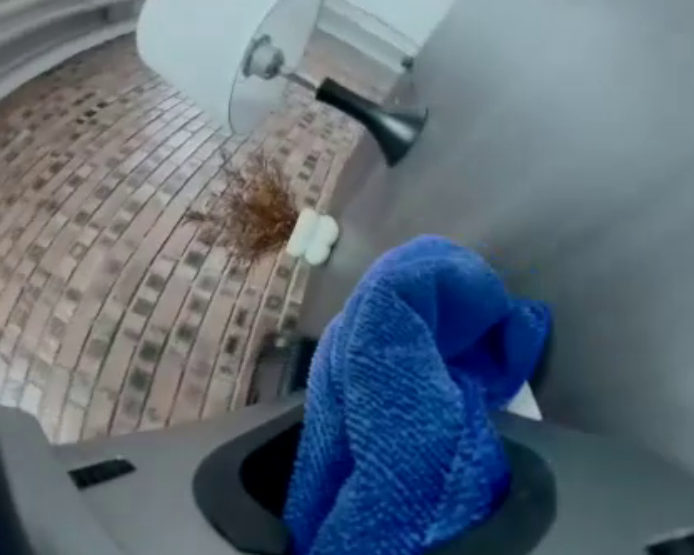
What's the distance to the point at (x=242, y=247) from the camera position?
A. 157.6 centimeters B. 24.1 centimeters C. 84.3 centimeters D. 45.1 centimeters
D
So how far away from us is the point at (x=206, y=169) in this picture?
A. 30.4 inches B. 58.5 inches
A
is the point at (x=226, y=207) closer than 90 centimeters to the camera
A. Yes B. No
A
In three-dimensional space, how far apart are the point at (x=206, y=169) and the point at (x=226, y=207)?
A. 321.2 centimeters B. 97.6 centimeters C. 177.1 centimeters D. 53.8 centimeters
D
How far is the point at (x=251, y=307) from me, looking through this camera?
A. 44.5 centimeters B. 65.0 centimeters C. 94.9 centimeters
B
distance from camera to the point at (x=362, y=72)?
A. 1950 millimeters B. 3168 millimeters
A
